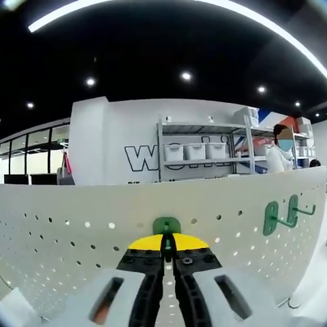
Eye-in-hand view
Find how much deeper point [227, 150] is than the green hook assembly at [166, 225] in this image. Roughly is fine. 2.57 m
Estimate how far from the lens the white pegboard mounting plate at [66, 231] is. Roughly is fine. 0.11 m
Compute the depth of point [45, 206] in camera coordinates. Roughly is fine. 0.11 m
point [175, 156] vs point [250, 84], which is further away point [250, 84]
